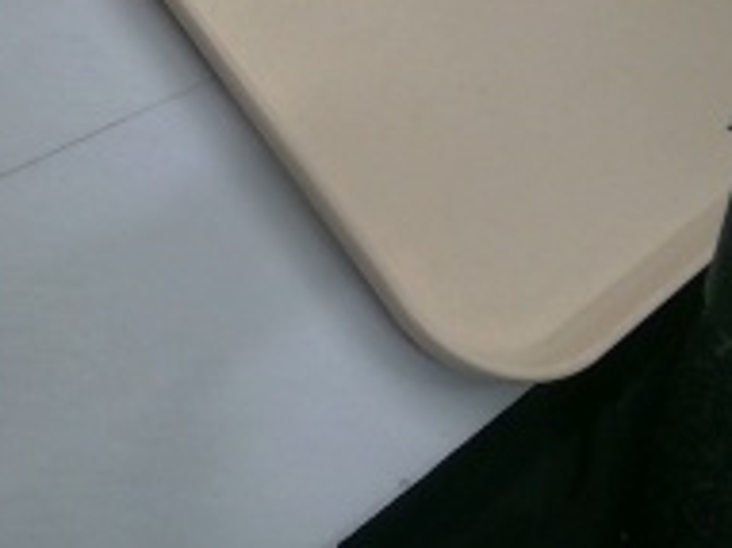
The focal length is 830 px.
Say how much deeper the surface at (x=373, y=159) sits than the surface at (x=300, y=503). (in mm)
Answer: 35 mm
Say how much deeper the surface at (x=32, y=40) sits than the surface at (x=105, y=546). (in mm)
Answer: 33 mm
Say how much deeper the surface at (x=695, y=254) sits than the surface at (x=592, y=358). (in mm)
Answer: 30 mm
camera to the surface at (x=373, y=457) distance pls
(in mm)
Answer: 187 mm
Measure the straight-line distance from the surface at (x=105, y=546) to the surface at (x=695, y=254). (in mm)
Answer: 166 mm
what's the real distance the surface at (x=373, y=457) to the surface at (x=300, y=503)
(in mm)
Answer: 20 mm
